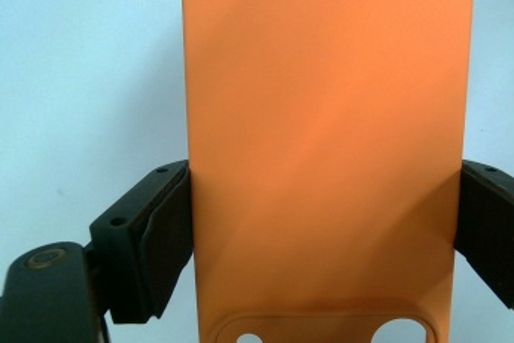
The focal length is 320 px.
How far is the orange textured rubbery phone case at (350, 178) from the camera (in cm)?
8.1
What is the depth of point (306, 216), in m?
0.08
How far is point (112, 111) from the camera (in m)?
0.17
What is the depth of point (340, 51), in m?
0.08
